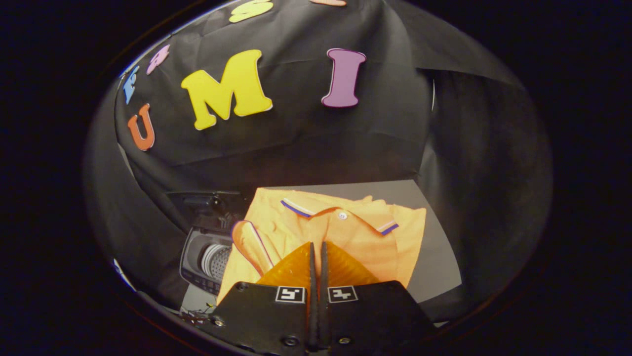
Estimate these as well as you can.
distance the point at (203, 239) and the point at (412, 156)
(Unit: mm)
973

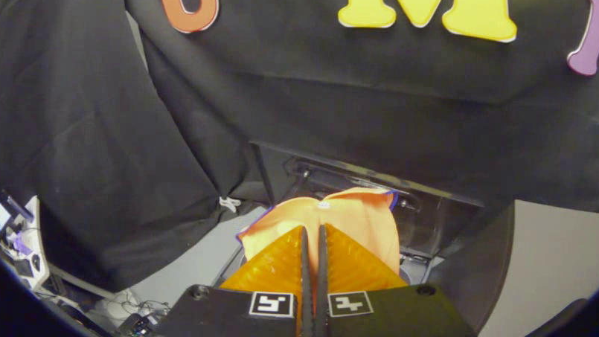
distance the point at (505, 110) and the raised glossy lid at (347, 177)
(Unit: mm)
464

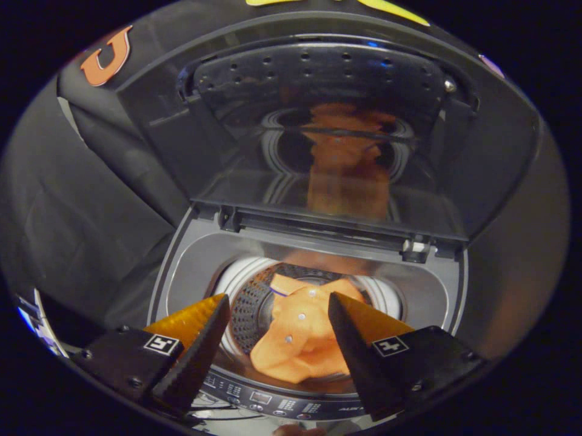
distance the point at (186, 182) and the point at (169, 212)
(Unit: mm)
964

